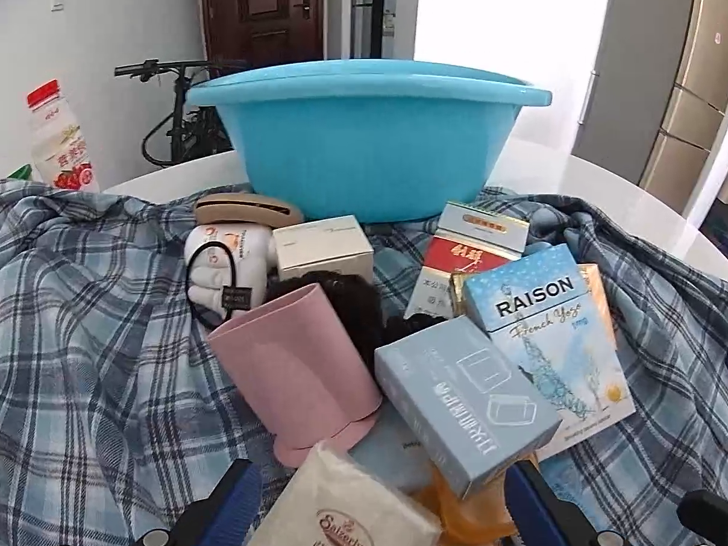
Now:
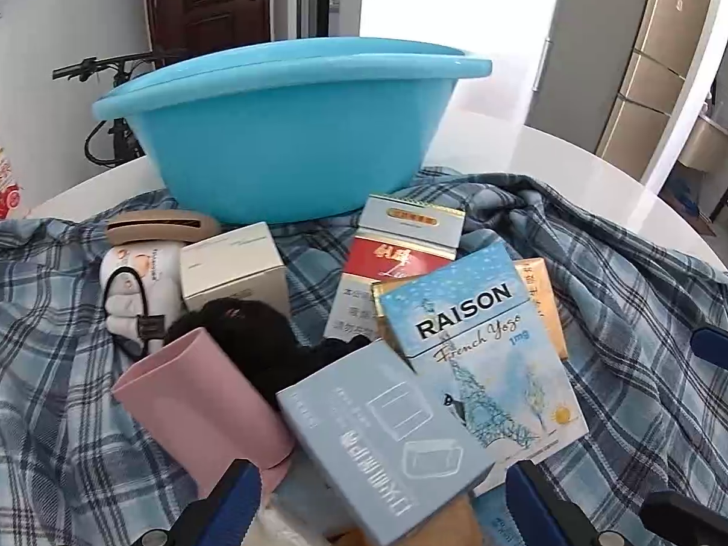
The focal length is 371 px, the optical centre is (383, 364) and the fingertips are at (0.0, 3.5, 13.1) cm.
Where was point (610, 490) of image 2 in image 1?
[650, 480]
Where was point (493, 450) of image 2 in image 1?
[555, 419]
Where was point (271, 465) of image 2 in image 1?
[359, 418]
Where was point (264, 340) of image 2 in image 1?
[362, 308]
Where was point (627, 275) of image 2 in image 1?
[666, 293]
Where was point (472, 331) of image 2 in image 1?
[542, 313]
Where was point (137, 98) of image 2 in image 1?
[231, 90]
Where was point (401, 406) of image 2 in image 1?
[485, 366]
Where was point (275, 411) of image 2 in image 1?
[369, 368]
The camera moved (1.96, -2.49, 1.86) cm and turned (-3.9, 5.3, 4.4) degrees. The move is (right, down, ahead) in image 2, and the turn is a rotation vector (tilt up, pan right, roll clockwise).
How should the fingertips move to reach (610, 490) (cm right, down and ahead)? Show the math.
Match in image 1: (650, 480)
Lens distortion: large, but it mostly cancels out here
With the camera's turn undone = (650, 480) rotated by (3.9, -5.3, -4.4) degrees = (604, 429)
Parallax in y = 429 − 490 = -61 px
Pixels from centre = 429 − 364 = 65 px
Depth = (focal length × move down − pixels from centre × move ahead) / parallax = (371 × (-2.49) − 65 × 1.86) / (-61) = (-923.79 − 120.9) / (-61) = -1044.69 / (-61) = 17.1 cm
Right of the camera ≈ 12.8 cm
Down from the camera ≈ 7.0 cm
Offset = (right, down, depth) − fingertips = (12.8, 7.0, 17.1) − (0.0, 3.5, 13.1) = (12.8, 3.5, 4.0) cm
Between the fingers? no
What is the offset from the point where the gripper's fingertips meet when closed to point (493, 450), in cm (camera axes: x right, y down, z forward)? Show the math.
Match in image 1: (555, 419)
Lens distortion: large, but it mostly cancels out here
With the camera's turn undone = (555, 419) rotated by (3.9, -5.3, -4.4) degrees = (517, 380)
Parallax in y = 380 − 450 = -70 px
Pixels from centre = 380 − 364 = 16 px
Depth = (focal length × move down − pixels from centre × move ahead) / parallax = (371 × (-2.49) − 16 × 1.86) / (-70) = (-923.79 − 29.76) / (-70) = -953.55 / (-70) = 13.6 cm
Right of the camera ≈ 4.3 cm
Down from the camera ≈ 3.3 cm
Offset = (right, down, depth) − fingertips = (4.3, 3.3, 13.6) − (0.0, 3.5, 13.1) = (4.3, -0.2, 0.5) cm
Between the fingers? maybe
